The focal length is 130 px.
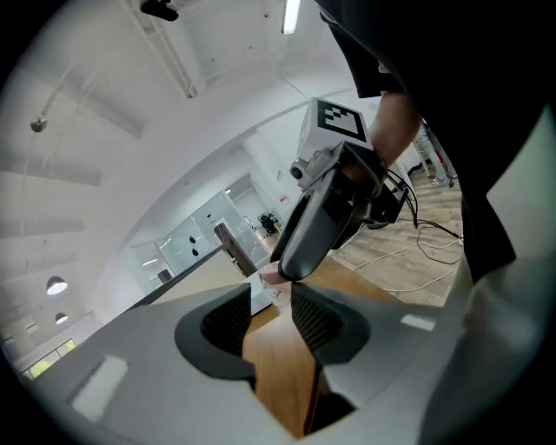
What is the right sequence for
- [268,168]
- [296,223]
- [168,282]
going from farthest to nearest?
1. [268,168]
2. [168,282]
3. [296,223]

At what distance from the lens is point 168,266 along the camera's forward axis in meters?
2.98

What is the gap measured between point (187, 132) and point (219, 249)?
6.131 feet

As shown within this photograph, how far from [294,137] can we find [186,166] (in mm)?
1624

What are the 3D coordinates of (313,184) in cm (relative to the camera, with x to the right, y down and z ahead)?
(4.5, -4.0, 14.5)

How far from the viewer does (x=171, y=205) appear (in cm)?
317.4

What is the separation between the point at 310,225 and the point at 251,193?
3.96m

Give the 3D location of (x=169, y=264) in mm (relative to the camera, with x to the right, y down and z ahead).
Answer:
(-2983, 1296, 3050)

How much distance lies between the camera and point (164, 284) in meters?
0.43

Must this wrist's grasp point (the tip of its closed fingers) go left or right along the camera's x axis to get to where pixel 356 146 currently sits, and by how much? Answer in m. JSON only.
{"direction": "right", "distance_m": 0.075}

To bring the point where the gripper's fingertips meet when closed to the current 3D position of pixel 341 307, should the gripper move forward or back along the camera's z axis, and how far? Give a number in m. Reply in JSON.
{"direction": "back", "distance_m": 0.064}

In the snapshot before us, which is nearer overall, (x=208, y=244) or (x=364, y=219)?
(x=364, y=219)

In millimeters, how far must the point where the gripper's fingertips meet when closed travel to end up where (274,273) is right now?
18

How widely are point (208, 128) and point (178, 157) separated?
0.63 meters

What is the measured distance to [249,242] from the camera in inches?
144.41

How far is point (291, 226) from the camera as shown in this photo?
0.563ft

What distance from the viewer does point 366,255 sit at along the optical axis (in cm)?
129.9

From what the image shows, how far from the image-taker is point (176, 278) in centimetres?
50.3

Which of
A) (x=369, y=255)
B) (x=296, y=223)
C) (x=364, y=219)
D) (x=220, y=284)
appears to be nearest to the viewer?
(x=364, y=219)

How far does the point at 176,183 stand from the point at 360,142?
219.4 cm

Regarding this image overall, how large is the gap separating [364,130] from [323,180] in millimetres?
83

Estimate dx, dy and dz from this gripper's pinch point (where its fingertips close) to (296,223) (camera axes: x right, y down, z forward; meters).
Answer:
(0.021, -0.048, 0.060)

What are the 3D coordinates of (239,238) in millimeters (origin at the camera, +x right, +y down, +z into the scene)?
(-1000, 549, 3643)

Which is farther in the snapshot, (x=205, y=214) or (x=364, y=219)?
(x=205, y=214)

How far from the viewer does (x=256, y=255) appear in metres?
3.69

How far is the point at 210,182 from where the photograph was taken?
10.914 feet

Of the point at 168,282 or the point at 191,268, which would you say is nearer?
the point at 168,282
